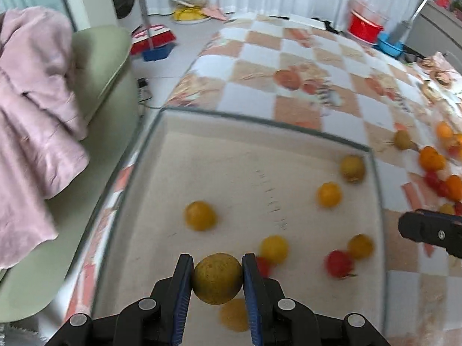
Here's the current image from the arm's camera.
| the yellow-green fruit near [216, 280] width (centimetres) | 2.8 |
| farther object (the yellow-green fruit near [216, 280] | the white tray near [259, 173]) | white tray |
